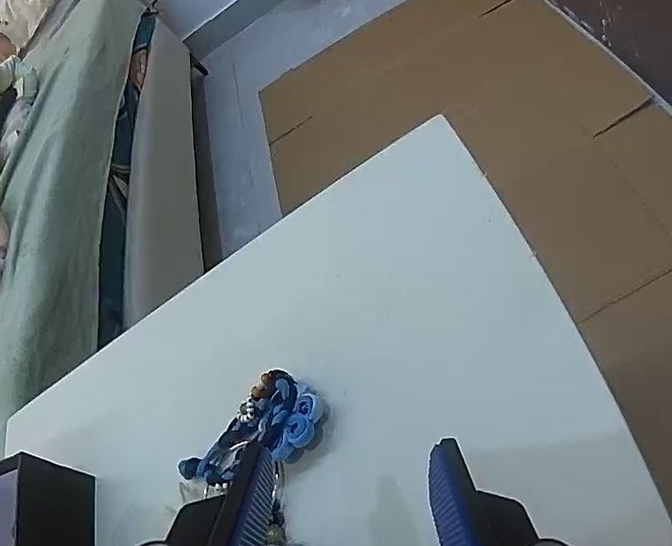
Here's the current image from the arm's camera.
What's the camera depth reading for the spot at pixel (505, 445)?
About 19.9 centimeters
What's the front-to-back distance from the spot at pixel (367, 428) to the spot at pixel (185, 241), relative to the camera?
About 71.4 centimeters
Depth to the spot at pixel (604, 162), please.
About 74.7 centimeters
Is the spot at pixel (104, 146) nearer to the camera than the spot at pixel (553, 534), or the other way round?
The spot at pixel (553, 534)
Let me know the depth of the spot at pixel (469, 241).
About 25.3 centimeters
How far is the spot at pixel (367, 428) away from the spot at pixel (104, 146)?
About 80.6 centimeters
